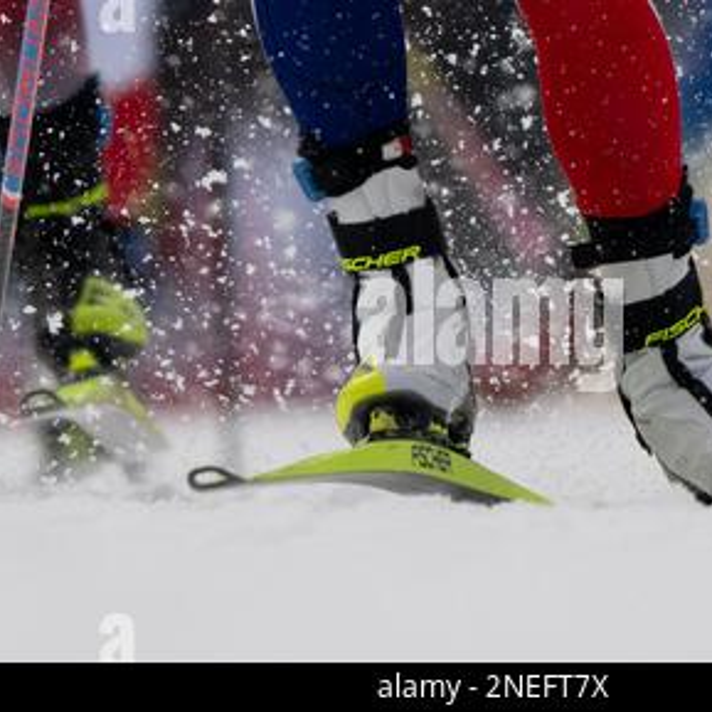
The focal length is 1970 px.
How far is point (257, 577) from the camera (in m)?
1.254
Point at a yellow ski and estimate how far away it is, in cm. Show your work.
Location: (388, 474)
Endpoints: (193, 471), (548, 501)
Apparent size = √((548 − 193)² + (501 − 471)²) = 356 px
Physical size ≈ 27.0 cm
Distance = focal length × physical size / apparent size = 1970 × 27.0 / 356 = 149.4 cm
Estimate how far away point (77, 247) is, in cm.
199.4
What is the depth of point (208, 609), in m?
1.226
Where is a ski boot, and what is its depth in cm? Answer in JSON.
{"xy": [691, 365], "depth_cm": 158.6}
